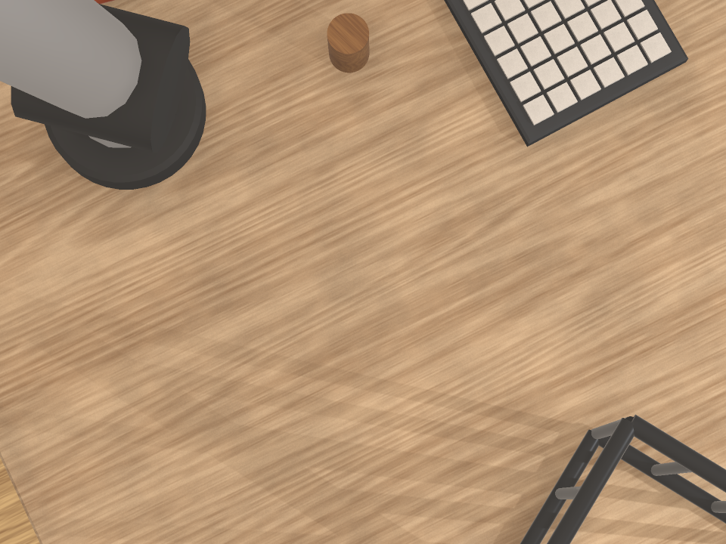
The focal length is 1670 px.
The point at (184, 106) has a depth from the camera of 116 centimetres.
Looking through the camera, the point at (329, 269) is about 118 centimetres away.
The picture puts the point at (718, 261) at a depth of 118 centimetres.
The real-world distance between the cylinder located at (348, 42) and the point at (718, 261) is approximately 30 centimetres.
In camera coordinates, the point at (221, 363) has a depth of 117 centimetres.
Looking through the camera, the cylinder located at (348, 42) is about 115 centimetres away.
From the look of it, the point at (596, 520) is 115 centimetres from the camera.
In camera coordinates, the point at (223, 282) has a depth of 118 centimetres.
